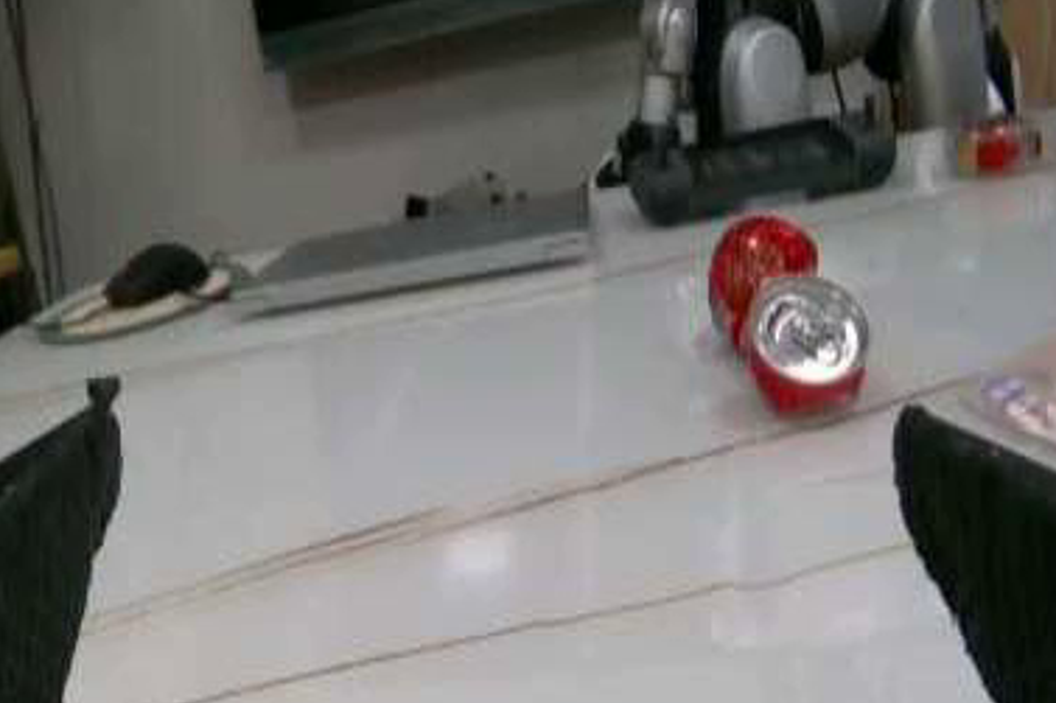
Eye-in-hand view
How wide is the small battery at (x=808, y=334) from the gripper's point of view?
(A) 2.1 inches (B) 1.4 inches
(A)
